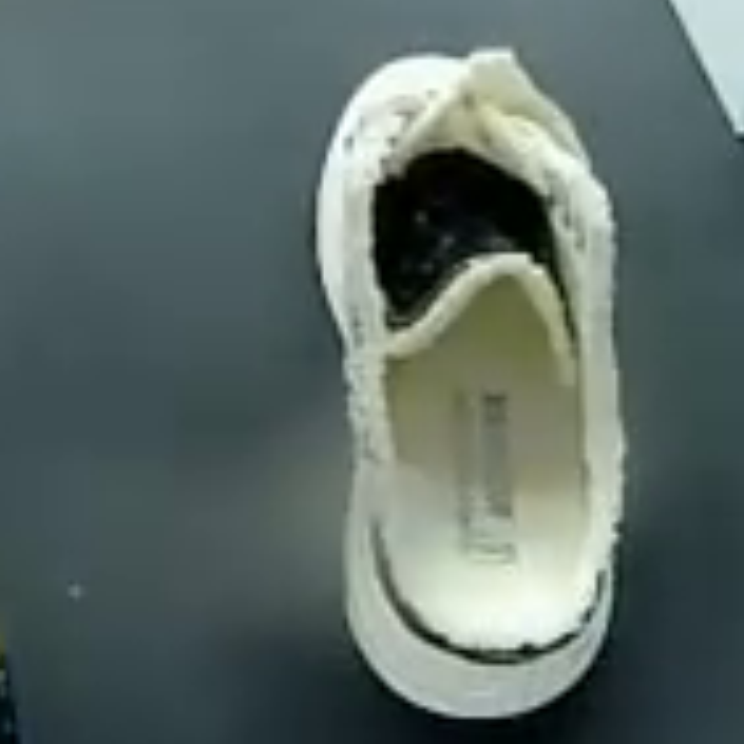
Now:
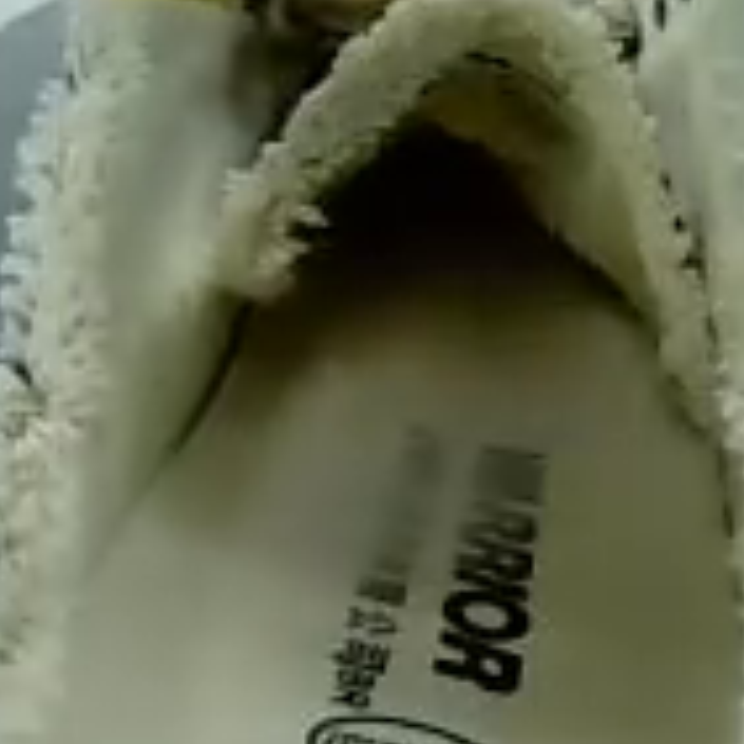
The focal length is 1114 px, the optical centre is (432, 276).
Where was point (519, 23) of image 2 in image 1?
[517, 266]
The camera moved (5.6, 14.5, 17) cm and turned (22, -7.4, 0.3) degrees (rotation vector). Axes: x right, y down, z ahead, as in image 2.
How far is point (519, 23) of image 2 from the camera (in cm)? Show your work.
In image 1: (517, 266)
Lens distortion: small
Without the rotation = (517, 266) rotated by (-22, 7.4, -0.3) degrees = (679, 719)
Parallax in y = 719 - 23 = 696 px
Pixels from centre = 719 - 276 = 443 px
Depth = (focal length * move down - pixels from centre * move ahead) / parallax = (1114 * 14.5 - 443 * 17) / 696 = (16153 - 7531) / 696 = 8622 / 696 = 12.4 cm
